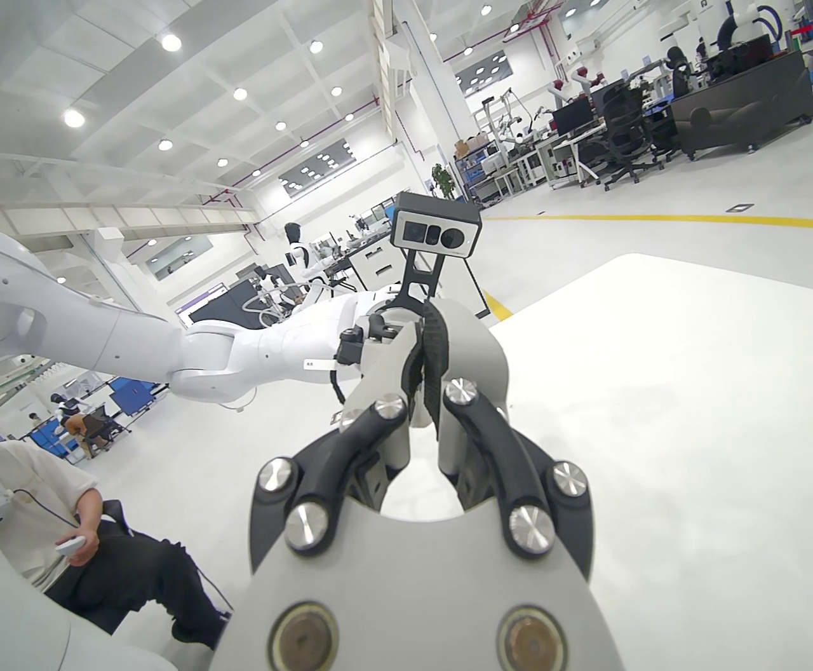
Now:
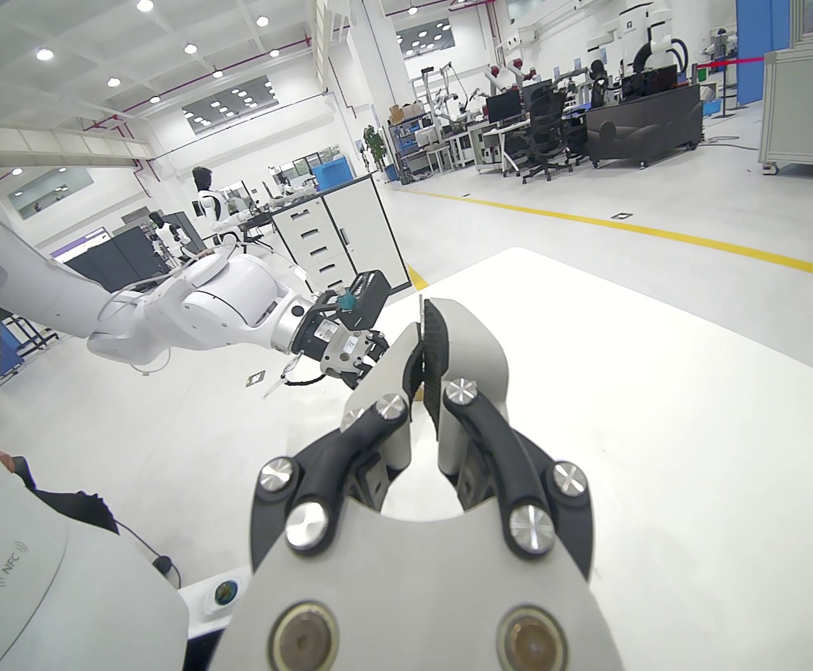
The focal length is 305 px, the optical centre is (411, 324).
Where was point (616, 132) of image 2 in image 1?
[711, 117]
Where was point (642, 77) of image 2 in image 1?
[731, 53]
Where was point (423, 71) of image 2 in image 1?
[484, 102]
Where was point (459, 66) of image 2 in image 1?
[520, 91]
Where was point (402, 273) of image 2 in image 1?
[479, 300]
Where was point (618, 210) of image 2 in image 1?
[733, 201]
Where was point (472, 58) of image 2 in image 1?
[532, 81]
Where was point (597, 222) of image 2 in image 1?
[706, 218]
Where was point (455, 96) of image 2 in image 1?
[518, 119]
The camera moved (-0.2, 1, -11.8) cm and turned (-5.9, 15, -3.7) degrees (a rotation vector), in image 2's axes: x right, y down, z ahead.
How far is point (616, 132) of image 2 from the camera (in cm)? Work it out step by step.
Match in image 1: (711, 117)
Lens distortion: too large to triangulate
Estimated depth ~ 338.1 cm
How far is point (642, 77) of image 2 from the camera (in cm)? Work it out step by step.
Match in image 1: (731, 53)
Lens distortion: too large to triangulate
Estimated depth ~ 300.3 cm
